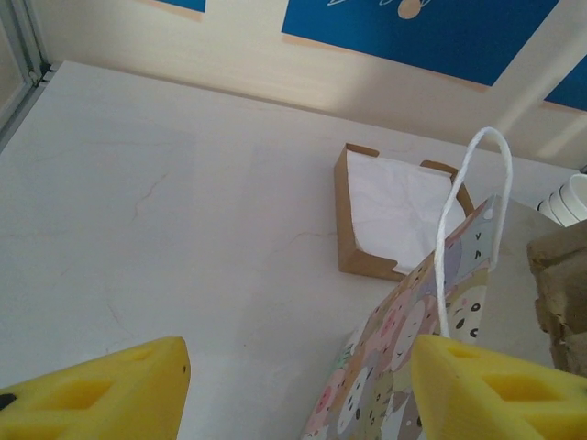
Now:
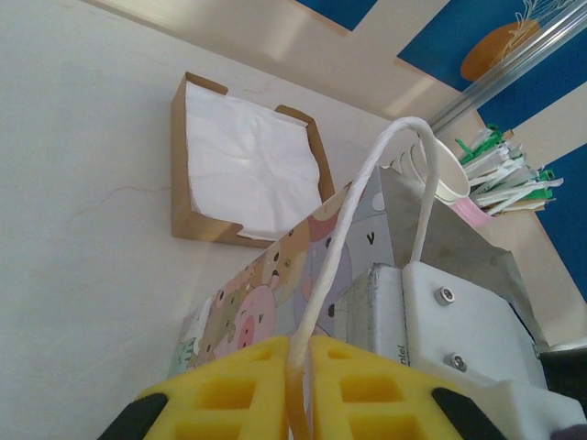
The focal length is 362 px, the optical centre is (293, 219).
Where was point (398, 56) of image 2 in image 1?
[546, 100]
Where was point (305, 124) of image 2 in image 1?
[449, 174]
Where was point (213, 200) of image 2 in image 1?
[371, 241]
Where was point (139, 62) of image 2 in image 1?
[310, 140]
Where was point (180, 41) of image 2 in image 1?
[338, 119]
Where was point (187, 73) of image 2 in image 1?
[347, 144]
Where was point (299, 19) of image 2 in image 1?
[438, 85]
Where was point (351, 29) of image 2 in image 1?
[490, 85]
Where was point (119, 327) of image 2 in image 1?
[304, 336]
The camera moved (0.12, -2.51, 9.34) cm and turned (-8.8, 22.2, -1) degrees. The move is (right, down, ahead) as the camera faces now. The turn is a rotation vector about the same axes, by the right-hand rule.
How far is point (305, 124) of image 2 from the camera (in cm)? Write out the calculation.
Match in image 1: (449, 174)
Lens distortion: small
Without the rotation = (449, 174) rotated by (8.8, -22.2, 1) degrees = (303, 123)
Parallax in x = 303 - 305 = -2 px, too small to triangulate
Depth ≈ 56.2 cm
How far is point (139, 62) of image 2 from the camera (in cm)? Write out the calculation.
Match in image 1: (310, 140)
Lens distortion: small
Without the rotation = (310, 140) rotated by (8.8, -22.2, 1) degrees = (164, 71)
Parallax in x = 164 - 139 = 25 px
Pixels from centre = 164 - 293 = -129 px
Depth = (focal length · move right - pixels from centre · move ahead) / parallax = (362 · 0.12 - (-129) · 9.34) / 25 = (43.44 - (-1204.86)) / 25 = 1248.3 / 25 = 49.9 cm
